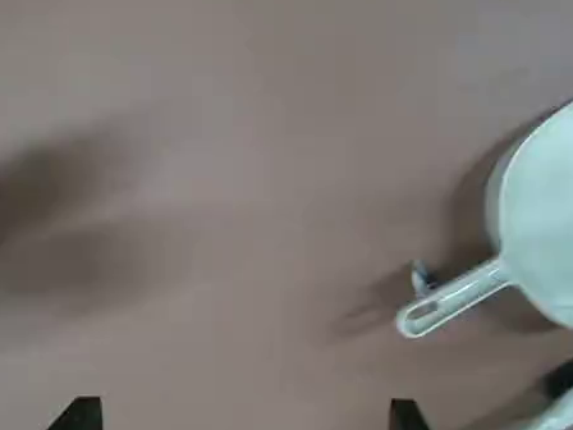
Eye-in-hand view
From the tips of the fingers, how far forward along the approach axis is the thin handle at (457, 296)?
33.0 cm
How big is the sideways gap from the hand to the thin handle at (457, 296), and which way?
18.0 cm right
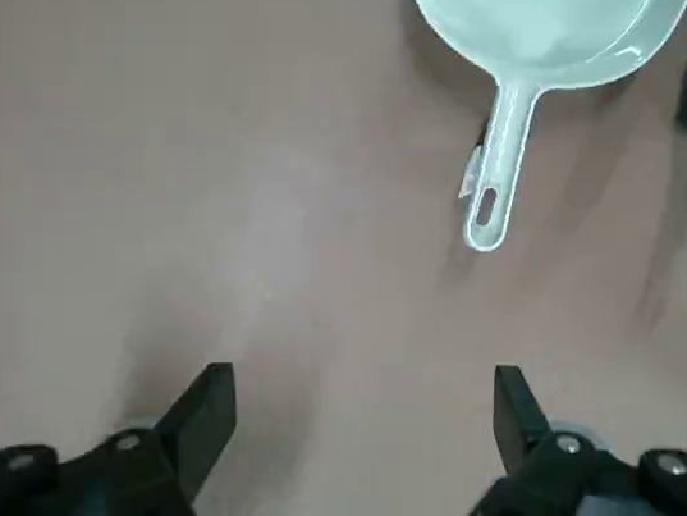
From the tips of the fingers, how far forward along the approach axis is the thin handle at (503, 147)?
22.6 cm
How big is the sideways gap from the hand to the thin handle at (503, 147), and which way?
8.6 cm right
